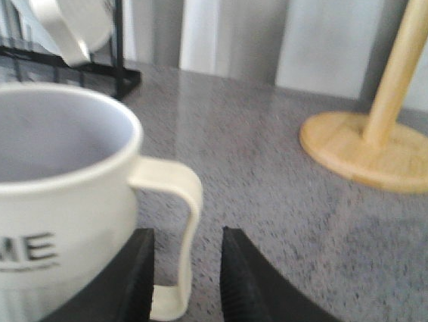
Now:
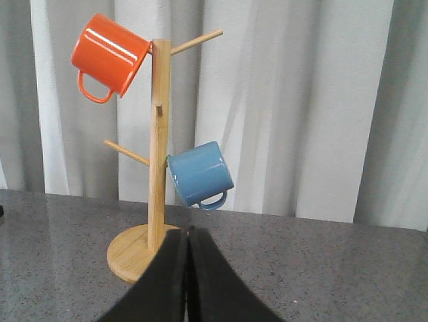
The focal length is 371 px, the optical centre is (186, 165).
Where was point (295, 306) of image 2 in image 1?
out of view
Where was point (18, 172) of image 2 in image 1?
[149, 40]
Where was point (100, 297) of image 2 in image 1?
[320, 191]
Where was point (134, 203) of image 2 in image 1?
[302, 92]
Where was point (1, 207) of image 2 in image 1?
[140, 74]
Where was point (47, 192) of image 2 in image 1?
[183, 68]
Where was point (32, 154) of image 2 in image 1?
[169, 17]
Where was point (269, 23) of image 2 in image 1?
out of view
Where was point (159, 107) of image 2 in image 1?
out of view
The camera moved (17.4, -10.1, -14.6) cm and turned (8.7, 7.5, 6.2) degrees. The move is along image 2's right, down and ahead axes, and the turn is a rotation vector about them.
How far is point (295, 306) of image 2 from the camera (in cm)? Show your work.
Match in image 1: out of view, so can't triangulate
Depth ~ 45.2 cm
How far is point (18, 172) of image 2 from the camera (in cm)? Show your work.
Match in image 1: (149, 40)
Lens distortion: small
With the camera's turn undone = (149, 40) rotated by (-8.7, -7.5, -6.2) degrees = (91, 105)
Shift in x = 91 - 18 = 73 px
Pixels from centre = 91 - 186 = -95 px
Depth = (focal length * move right - pixels from centre * move ahead) / shift = (371 * 17.4 - (-95) * (-14.6)) / 73 = (6455.4 - 1387) / 73 = 5068.4 / 73 = 69.4 cm
